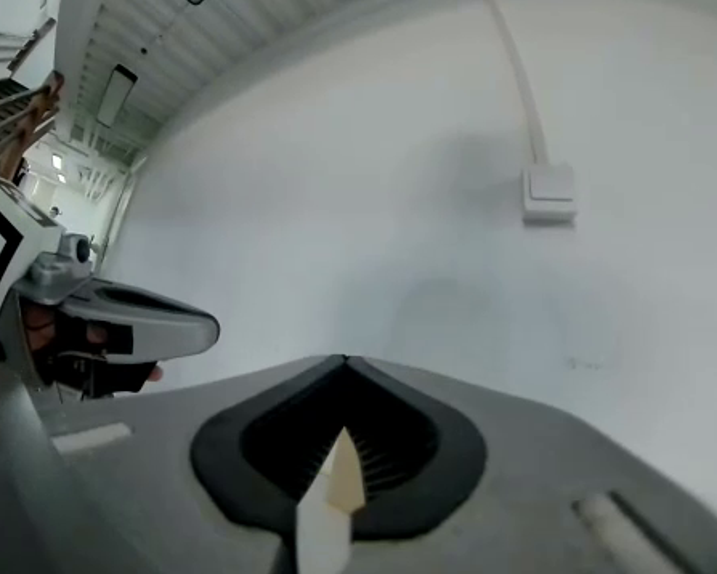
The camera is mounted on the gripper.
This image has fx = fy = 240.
distance camera the spot at (x=278, y=218)
A rough figure will do. Write numbers in words. Answer: Six hundred fifteen millimetres.
Find the difference in distance from the camera, the spot at (x=259, y=37) versus the spot at (x=499, y=377). A rough figure will do. Write numbers in words. Answer: Four hundred eighty-nine millimetres.
What is the depth value of the spot at (x=310, y=173)? A rough figure will do. Write numbers in words. Answer: Five hundred ninety millimetres.
The spot at (x=228, y=207) and the spot at (x=366, y=74): which one is nearer to the camera? Answer: The spot at (x=366, y=74).
